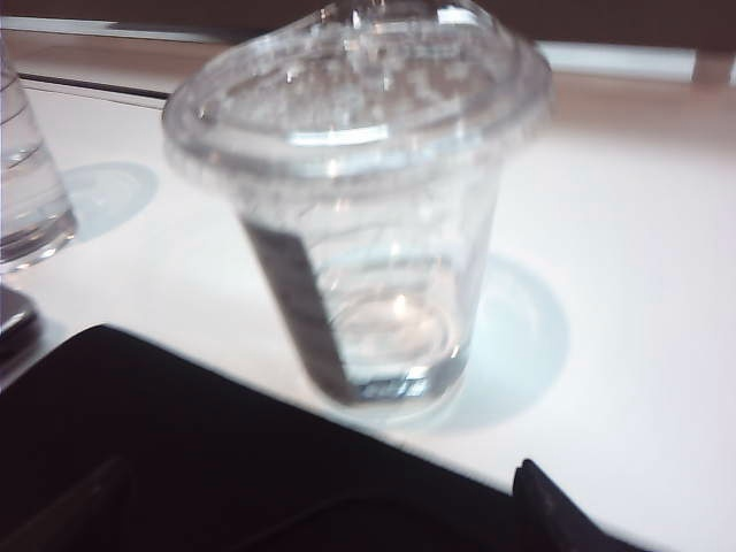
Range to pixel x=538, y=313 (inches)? around 8.6 in
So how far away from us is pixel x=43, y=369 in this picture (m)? around 0.208 m
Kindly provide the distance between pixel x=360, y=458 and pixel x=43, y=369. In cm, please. around 13.5 cm
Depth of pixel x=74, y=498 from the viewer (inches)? around 3.2 in
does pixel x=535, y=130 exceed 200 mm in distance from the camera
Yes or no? yes
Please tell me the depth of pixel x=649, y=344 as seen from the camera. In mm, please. around 200 mm
